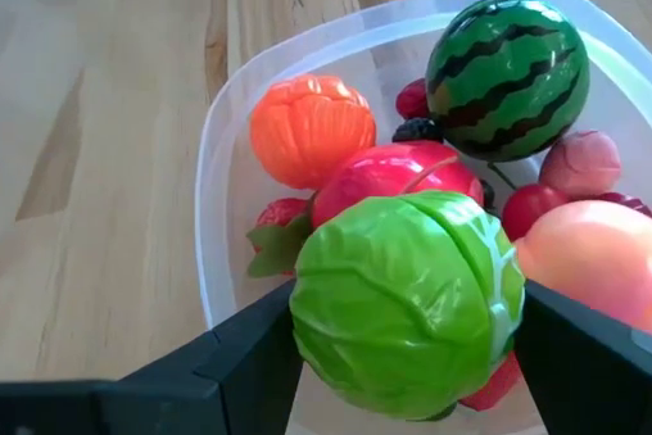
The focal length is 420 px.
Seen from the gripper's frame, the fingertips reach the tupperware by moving 8.6 centimetres to the left, 2.4 centimetres up and 12.6 centimetres forward.
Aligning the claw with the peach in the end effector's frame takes 5.0 centimetres to the right and 0.8 centimetres up.
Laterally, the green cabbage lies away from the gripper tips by 0.4 centimetres to the left.
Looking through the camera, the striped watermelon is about 13.5 centimetres away.
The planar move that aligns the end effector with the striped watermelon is 3.4 centimetres to the right and 5.3 centimetres up.
